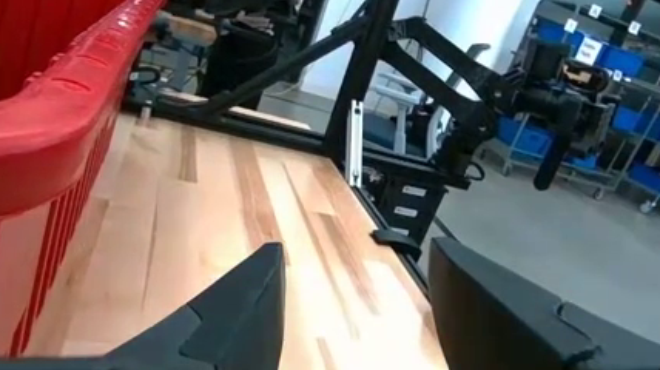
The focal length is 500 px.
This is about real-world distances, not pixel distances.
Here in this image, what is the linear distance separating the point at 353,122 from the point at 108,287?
532mm

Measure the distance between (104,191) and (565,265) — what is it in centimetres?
359.2

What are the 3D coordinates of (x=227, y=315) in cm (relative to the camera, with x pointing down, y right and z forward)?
(1.8, -1.5, 7.0)

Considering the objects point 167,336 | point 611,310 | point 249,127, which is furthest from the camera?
point 611,310

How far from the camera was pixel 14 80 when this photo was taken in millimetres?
550

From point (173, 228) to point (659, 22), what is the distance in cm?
643.1

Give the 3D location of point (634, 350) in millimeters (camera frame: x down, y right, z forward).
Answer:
(20, 37, 62)

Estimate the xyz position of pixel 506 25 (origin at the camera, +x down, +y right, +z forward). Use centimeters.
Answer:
(-150.7, 165.9, 471.4)

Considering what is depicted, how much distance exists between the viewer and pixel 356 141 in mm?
822

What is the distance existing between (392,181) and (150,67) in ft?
1.499

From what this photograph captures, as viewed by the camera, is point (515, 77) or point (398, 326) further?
point (515, 77)

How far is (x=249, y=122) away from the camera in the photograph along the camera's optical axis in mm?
852

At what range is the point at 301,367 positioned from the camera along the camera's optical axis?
14.49 inches

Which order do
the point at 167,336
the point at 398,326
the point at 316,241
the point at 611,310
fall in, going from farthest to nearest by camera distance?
the point at 611,310 > the point at 316,241 > the point at 398,326 > the point at 167,336

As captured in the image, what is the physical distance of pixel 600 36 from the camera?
17.447ft

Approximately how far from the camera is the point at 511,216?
418.9cm

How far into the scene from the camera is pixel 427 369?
0.417 meters

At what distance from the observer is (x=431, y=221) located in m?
0.971

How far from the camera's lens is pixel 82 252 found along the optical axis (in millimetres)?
405

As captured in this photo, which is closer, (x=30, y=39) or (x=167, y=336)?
(x=167, y=336)

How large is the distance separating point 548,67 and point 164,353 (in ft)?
2.876

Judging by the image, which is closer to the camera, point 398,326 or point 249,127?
point 398,326

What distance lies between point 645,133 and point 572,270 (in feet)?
10.541
